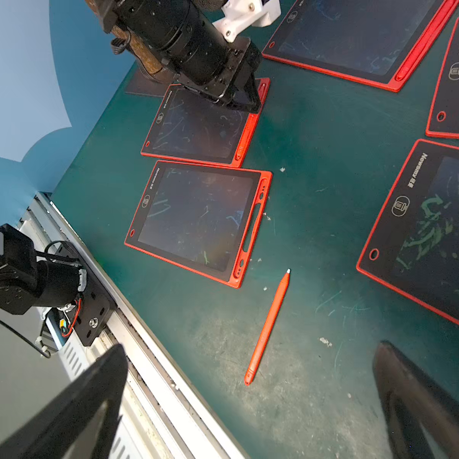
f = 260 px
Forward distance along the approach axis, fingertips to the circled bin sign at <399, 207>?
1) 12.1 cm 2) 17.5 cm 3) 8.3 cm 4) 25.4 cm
2) 17.5 cm
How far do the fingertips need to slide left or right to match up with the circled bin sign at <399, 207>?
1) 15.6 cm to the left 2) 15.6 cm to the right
2) 15.6 cm to the right
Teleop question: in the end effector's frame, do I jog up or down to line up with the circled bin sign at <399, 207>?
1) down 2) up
1) down
